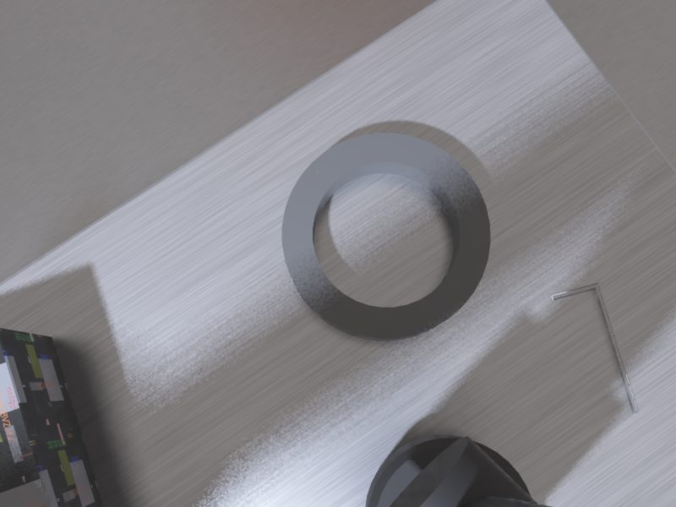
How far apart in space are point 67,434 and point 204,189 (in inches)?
5.74

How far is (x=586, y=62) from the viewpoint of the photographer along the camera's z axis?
1.583ft

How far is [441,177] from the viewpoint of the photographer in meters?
0.448

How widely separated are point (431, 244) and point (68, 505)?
8.80 inches

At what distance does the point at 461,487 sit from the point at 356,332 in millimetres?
132

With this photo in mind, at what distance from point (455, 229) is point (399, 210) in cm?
3.3

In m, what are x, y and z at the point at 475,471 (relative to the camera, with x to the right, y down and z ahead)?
(0.052, 0.082, 0.324)

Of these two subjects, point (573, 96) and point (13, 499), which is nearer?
point (13, 499)

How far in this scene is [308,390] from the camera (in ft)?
1.491

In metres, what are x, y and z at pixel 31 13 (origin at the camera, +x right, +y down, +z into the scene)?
(-0.462, -0.362, 1.299)

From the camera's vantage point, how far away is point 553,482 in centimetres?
44.8

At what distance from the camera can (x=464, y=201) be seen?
17.55 inches

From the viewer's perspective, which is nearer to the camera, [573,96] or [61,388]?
[61,388]

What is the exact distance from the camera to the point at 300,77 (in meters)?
1.284

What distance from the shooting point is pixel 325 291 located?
1.439ft

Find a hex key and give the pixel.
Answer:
[610, 334]

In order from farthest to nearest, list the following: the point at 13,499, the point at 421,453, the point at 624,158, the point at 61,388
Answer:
the point at 624,158
the point at 61,388
the point at 421,453
the point at 13,499

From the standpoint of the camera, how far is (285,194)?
18.53 inches
